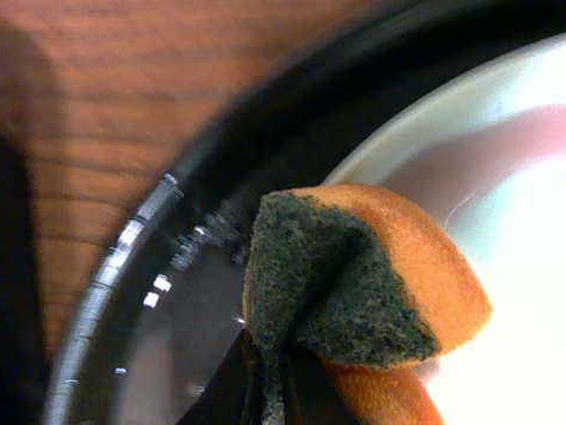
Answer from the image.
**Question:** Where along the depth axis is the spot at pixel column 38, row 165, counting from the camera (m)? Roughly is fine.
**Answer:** 0.13 m, roughly.

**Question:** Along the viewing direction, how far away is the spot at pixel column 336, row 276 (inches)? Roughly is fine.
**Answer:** The spot at pixel column 336, row 276 sits about 3 in away.

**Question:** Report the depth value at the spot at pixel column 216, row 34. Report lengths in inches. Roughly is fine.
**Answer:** Estimated at 4 in.

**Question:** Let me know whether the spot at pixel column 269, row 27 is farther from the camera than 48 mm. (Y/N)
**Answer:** Y

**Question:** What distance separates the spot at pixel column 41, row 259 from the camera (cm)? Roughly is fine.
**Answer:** Looks like 13 cm.

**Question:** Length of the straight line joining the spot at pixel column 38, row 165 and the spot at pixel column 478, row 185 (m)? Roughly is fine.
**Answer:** Straight line: 0.14 m.

